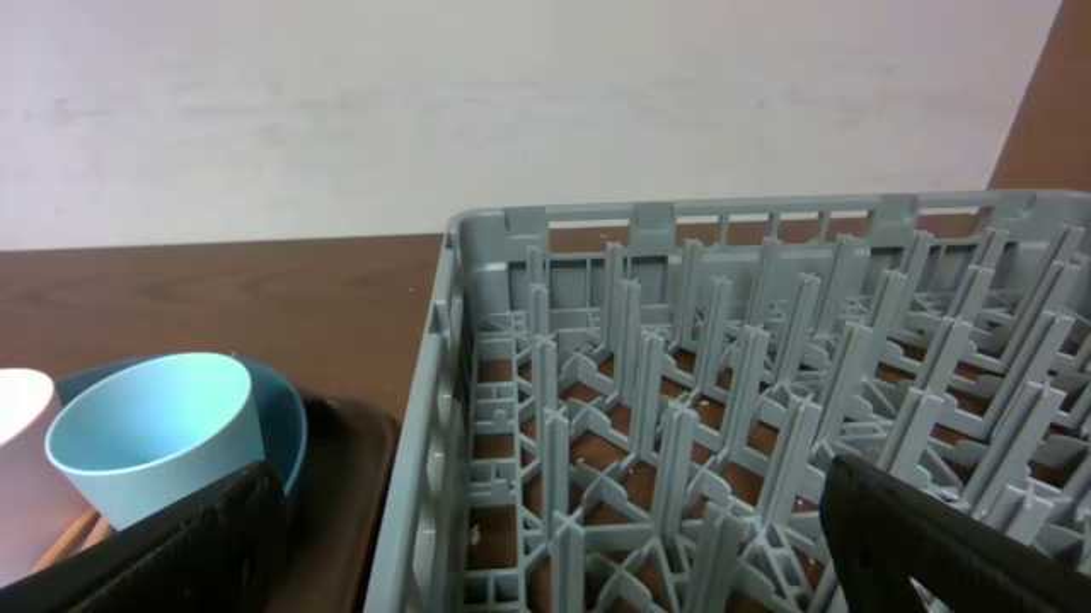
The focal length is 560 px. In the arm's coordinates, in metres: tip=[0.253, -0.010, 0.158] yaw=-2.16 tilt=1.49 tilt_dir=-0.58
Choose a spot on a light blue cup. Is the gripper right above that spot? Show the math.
Light blue cup: at (157, 431)
Where the gripper would land: below the picture
Gap right in the picture ≈ -0.194 m
Gap up in the picture ≈ 0.136 m
Picture right, in the arm's axes = (cos(yaw), sin(yaw)) = (cos(-2.16), sin(-2.16)) = (-0.556, -0.831)
Picture up, in the arm's axes = (-sin(yaw), cos(yaw)) = (0.831, -0.556)
Move = gap right × picture right + gap up × picture up = -0.194 × (-0.556, -0.831) + 0.136 × (0.831, -0.556) = (0.221, 0.086) m
Target = tip + move = (0.253, -0.010) + (0.221, 0.086) = (0.474, 0.076) m
Length of the move = √(0.221² + 0.086²) = 0.237 m
Lined up (within 0.02 m)? 0.237 ≥ 0.02, so no
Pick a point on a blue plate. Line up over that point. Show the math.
Blue plate: at (282, 416)
Where the gripper would land: below the picture
Gap right in the picture ≈ -0.148 m
Gap up in the picture ≈ 0.166 m
Picture right, in the arm's axes = (cos(yaw), sin(yaw)) = (cos(-2.16), sin(-2.16)) = (-0.556, -0.831)
Picture up, in the arm's axes = (-sin(yaw), cos(yaw)) = (0.831, -0.556)
Move = gap right × picture right + gap up × picture up = -0.148 × (-0.556, -0.831) + 0.166 × (0.831, -0.556) = (0.220, 0.031) m
Target = tip + move = (0.253, -0.010) + (0.220, 0.031) = (0.473, 0.021) m
Length of the move = √(0.220² + 0.031²) = 0.222 m
Lined up already (within 0.02 m)? 0.222 ≥ 0.02, so no
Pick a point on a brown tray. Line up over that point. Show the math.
Brown tray: at (353, 431)
Where the gripper would land: below the picture
Gap right in the picture ≈ -0.126 m
Gap up in the picture ≈ 0.195 m
Picture right, in the arm's axes = (cos(yaw), sin(yaw)) = (cos(-2.16), sin(-2.16)) = (-0.556, -0.831)
Picture up, in the arm's axes = (-sin(yaw), cos(yaw)) = (0.831, -0.556)
Move = gap right × picture right + gap up × picture up = -0.126 × (-0.556, -0.831) + 0.195 × (0.831, -0.556) = (0.232, -0.004) m
Target = tip + move = (0.253, -0.010) + (0.232, -0.004) = (0.485, -0.014) m
Length of the move = √(0.232² + (-0.004)²) = 0.232 m
Lined up already (within 0.02 m)? 0.232 ≥ 0.02, so no
